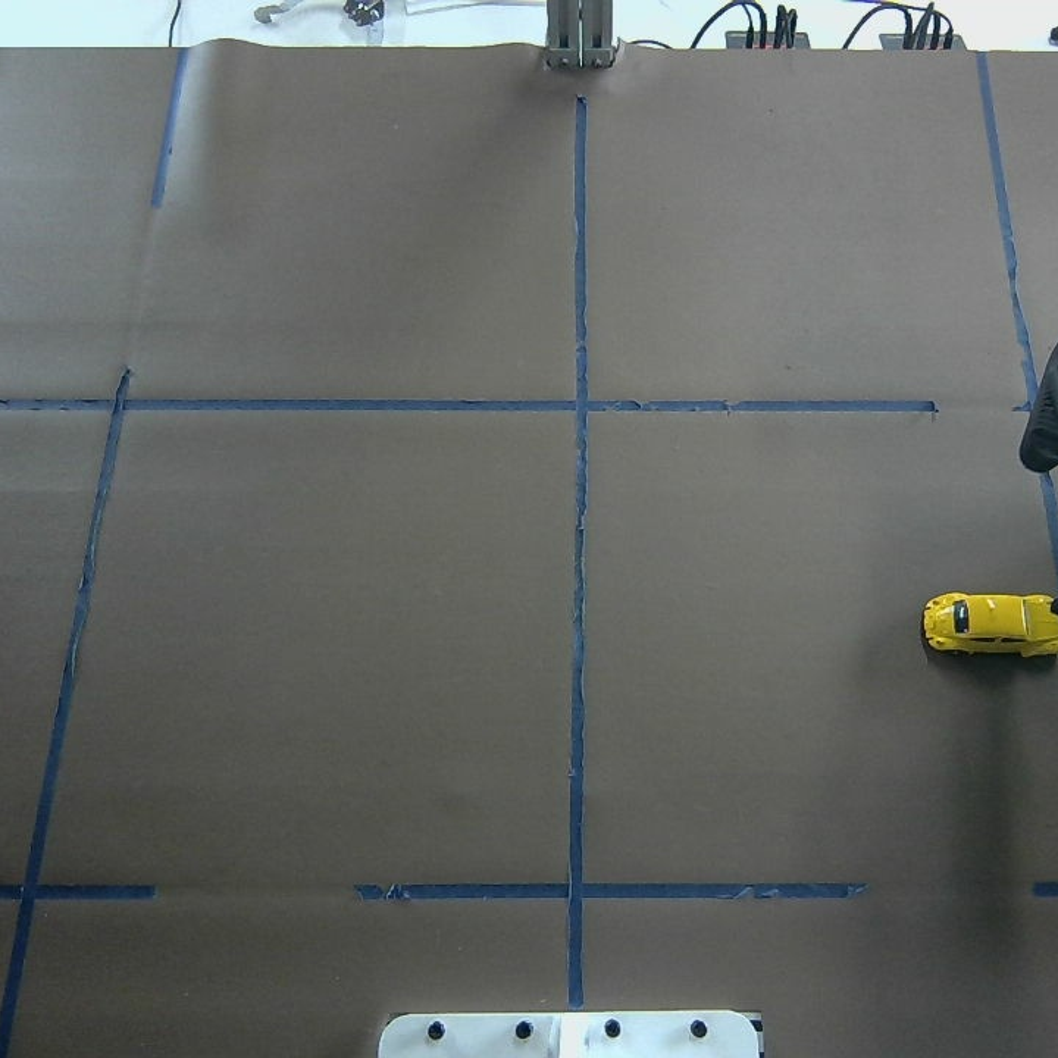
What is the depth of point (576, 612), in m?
0.830
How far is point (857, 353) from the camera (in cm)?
92.2
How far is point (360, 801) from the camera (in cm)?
77.8
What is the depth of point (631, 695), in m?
0.808
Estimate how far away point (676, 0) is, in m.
1.203
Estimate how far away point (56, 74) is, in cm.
102.7
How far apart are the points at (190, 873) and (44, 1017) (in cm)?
13.0
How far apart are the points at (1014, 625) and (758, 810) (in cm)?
24.3
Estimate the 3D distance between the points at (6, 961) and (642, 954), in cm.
45.5
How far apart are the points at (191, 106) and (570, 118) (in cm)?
37.1
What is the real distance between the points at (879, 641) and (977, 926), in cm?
22.0
